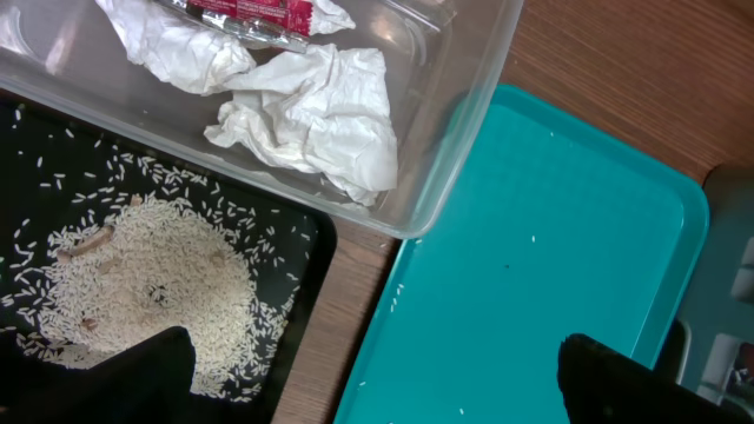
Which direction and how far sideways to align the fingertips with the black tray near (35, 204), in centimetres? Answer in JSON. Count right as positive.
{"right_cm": -24.1}

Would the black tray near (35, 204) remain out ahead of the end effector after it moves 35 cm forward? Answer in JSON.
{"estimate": false}

